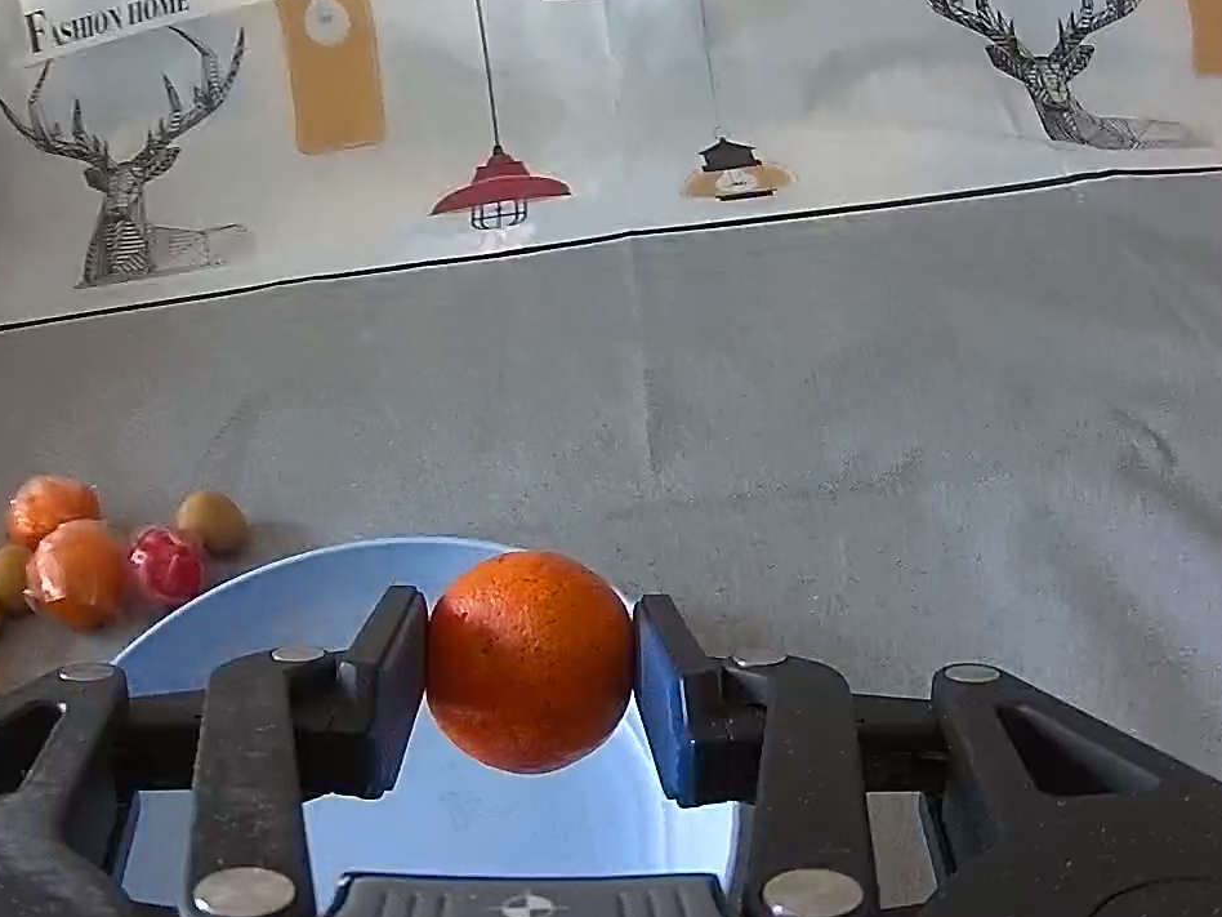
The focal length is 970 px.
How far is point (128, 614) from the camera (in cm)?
33.5
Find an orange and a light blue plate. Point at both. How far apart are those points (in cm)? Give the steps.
Orange: at (529, 641), depth ≈ 12.9 cm
Light blue plate: at (458, 817), depth ≈ 25.0 cm
Gap across the image ≈ 8.7 cm
Depth gap = 25.0 − 12.9 = 12.1 cm
Total distance = √(gap across the image² + depth gap²) = √(8.7² + 12.1²) = 14.9 cm
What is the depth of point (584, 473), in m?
0.363
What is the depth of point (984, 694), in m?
0.085
